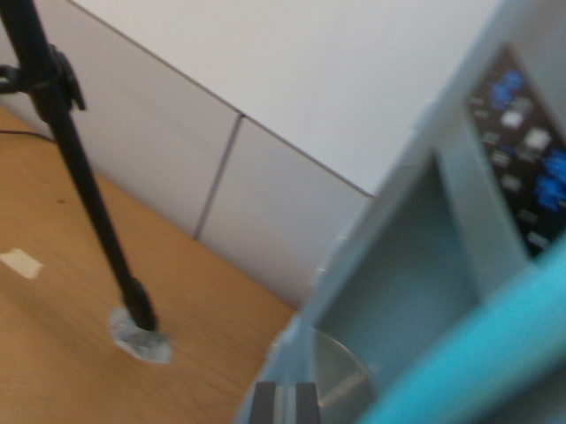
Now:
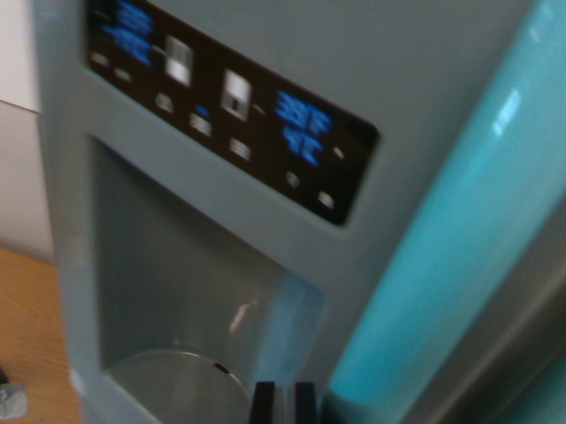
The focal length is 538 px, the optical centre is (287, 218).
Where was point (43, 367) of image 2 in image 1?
[185, 327]
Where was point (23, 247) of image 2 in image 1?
[173, 220]
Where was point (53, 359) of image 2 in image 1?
[193, 323]
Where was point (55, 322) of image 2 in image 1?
[196, 291]
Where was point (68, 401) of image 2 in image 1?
[202, 361]
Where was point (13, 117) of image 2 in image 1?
[221, 113]
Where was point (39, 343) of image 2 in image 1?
[183, 305]
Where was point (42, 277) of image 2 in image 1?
[188, 250]
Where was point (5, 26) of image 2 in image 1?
[251, 41]
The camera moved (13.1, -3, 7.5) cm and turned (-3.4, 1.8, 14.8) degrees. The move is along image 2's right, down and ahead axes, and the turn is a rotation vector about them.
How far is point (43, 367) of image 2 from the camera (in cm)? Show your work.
Same point in image 1: (185, 327)
Lens distortion: small
Without the rotation = (185, 327) rotated by (3.4, -1.8, -14.8) degrees = (196, 319)
Parallax in x = 196 - 43 = 153 px
Pixels from centre = 196 - 287 = -91 px
Depth = (focal length * move right - pixels from centre * move ahead) / parallax = (538 * 13.1 - (-91) * 7.5) / 153 = (7047.8 - (-682.5)) / 153 = 7730.3 / 153 = 50.5 cm
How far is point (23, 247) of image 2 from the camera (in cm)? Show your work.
Same point in image 1: (173, 220)
Lens distortion: small
Without the rotation = (173, 220) rotated by (3.4, -1.8, -14.8) degrees = (156, 220)
Parallax in x = 156 - 23 = 133 px
Pixels from centre = 156 - 287 = -131 px
Depth = (focal length * move right - pixels from centre * move ahead) / parallax = (538 * 13.1 - (-131) * 7.5) / 133 = (7047.8 - (-982.5)) / 133 = 8030.3 / 133 = 60.4 cm
